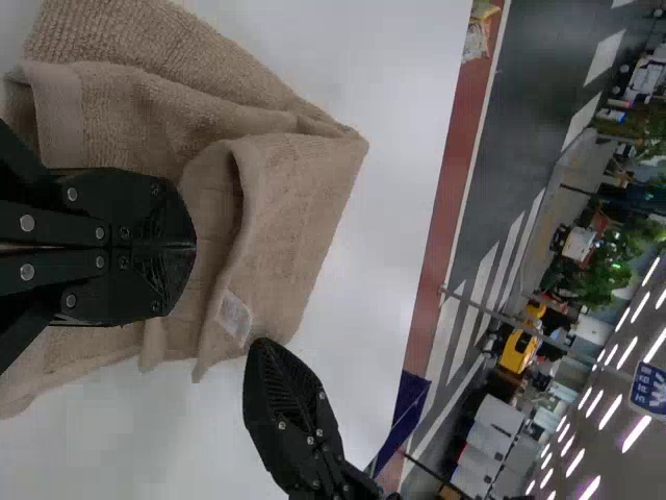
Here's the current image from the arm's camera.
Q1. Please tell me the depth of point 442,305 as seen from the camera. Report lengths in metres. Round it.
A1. around 4.0 m

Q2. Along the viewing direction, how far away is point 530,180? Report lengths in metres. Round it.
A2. around 5.0 m

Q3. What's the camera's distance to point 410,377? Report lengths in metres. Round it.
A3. around 2.4 m

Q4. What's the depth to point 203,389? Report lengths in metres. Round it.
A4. around 0.3 m

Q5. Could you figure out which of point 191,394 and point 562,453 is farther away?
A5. point 562,453

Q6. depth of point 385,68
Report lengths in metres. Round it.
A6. around 0.4 m

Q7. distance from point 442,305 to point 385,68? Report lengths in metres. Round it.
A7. around 3.9 m

